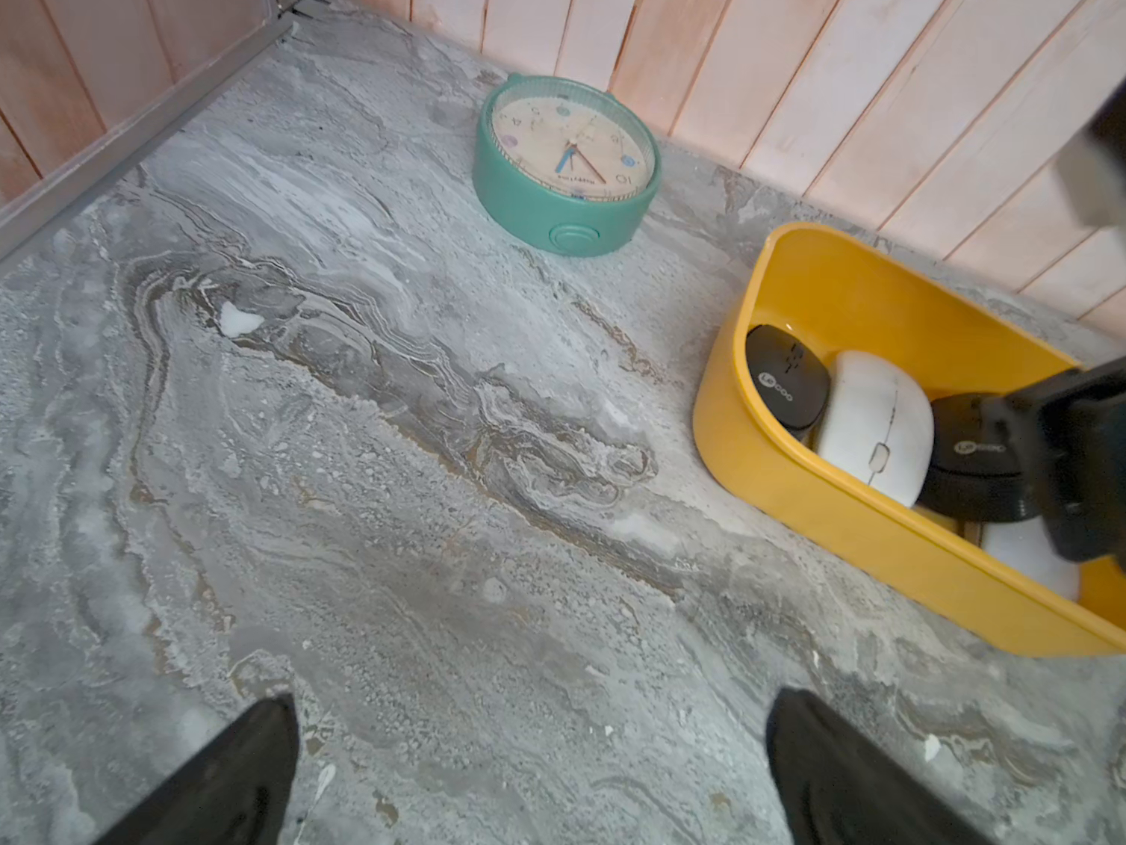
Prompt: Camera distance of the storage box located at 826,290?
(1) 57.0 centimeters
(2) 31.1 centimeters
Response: 2

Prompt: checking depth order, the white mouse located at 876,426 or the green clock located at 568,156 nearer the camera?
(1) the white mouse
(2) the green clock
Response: 1

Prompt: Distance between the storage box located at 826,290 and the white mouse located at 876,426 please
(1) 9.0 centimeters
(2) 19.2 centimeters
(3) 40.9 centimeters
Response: 1

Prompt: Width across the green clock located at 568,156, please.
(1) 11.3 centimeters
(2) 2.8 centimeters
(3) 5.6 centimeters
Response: 1

